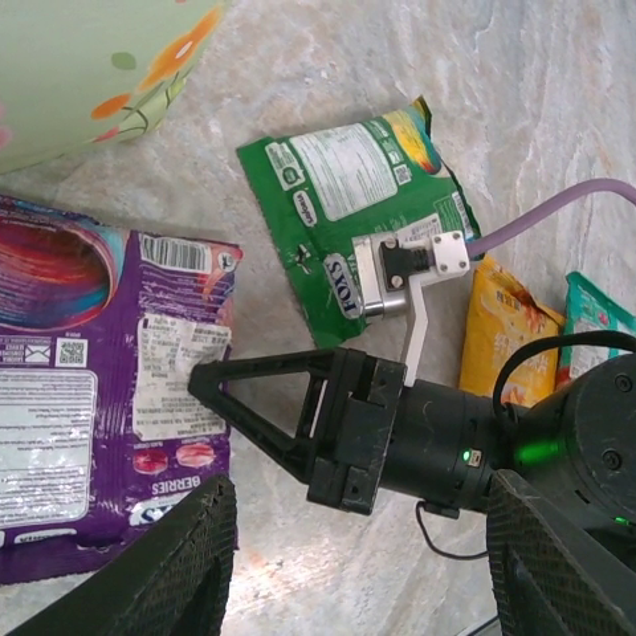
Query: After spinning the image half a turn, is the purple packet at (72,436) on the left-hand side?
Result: no
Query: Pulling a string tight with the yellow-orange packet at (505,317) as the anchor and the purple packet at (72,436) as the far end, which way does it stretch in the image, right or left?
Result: left
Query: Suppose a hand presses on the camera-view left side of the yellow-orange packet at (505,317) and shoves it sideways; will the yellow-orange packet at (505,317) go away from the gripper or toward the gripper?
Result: away from the gripper
